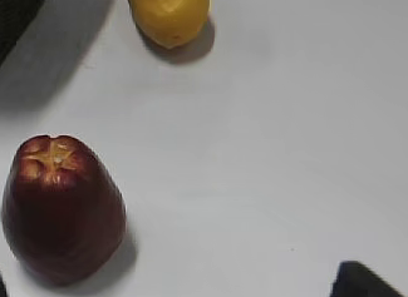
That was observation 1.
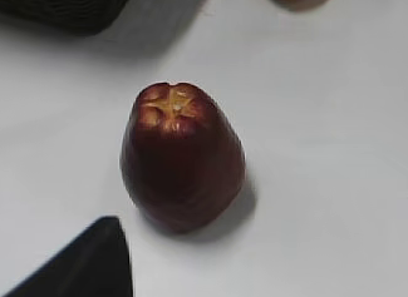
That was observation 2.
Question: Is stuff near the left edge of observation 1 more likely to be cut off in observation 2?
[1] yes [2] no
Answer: [2]

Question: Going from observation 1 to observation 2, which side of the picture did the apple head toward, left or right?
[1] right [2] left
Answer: [1]

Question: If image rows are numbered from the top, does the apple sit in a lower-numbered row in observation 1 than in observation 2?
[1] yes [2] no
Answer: [2]

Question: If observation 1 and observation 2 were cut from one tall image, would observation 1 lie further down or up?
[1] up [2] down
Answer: [1]

